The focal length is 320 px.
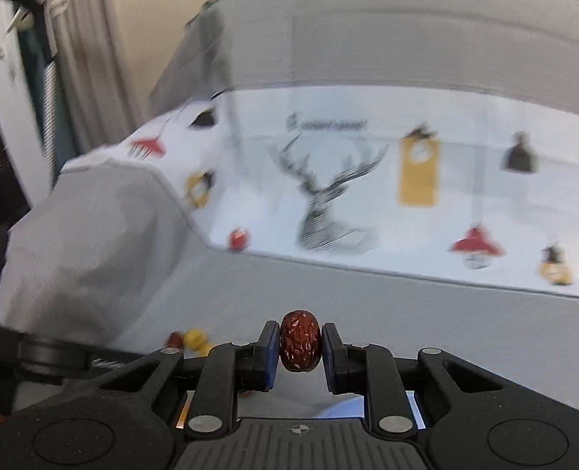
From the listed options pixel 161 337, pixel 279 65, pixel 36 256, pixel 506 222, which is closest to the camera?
pixel 36 256

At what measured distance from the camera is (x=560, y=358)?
260 mm

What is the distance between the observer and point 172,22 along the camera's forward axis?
69.7 cm

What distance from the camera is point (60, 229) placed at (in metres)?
0.316

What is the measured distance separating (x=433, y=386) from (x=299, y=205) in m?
0.474

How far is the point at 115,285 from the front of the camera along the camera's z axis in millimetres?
369

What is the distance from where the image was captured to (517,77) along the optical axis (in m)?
0.374

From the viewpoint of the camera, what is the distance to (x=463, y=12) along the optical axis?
375mm

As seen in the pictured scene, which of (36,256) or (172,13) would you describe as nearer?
(36,256)

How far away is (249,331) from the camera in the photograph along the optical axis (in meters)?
0.374

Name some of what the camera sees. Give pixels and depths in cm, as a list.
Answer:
- wrinkled red date (300, 340): 13.1 cm
- grey armrest (88, 242): 33.5 cm

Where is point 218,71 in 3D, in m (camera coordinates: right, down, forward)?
(-0.135, -0.310, 0.551)

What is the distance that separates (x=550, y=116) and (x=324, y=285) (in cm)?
45.2

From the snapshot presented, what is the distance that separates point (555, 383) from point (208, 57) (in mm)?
781

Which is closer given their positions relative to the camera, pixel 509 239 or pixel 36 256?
pixel 36 256

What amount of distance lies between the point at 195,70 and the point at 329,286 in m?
0.553

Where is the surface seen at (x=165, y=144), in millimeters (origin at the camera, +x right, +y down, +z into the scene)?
(-204, -150, 494)

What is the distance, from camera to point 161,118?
58.5 centimetres
